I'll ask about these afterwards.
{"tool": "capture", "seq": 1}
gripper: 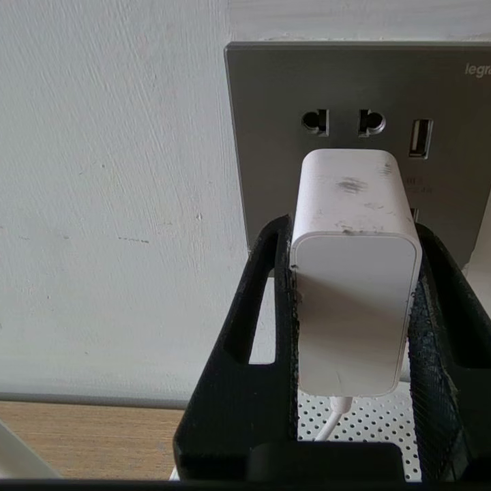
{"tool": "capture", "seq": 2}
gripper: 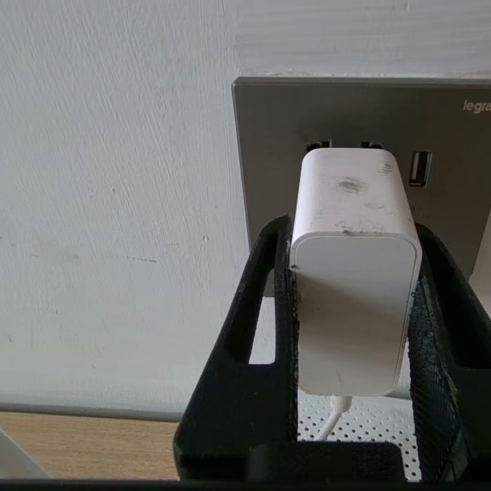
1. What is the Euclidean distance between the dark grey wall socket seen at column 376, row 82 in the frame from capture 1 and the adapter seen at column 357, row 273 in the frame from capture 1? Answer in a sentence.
It's about 5.8cm.
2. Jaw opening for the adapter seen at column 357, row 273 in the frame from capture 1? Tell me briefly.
Best guess: 2.8cm.
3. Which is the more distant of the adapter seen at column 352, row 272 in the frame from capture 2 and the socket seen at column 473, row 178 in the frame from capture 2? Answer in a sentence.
I'd go with the socket.
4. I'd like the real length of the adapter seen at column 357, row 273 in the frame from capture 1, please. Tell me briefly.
Around 7.2cm, longest side.
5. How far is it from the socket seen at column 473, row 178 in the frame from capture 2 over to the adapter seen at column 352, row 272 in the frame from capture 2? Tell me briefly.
About 6.3cm.
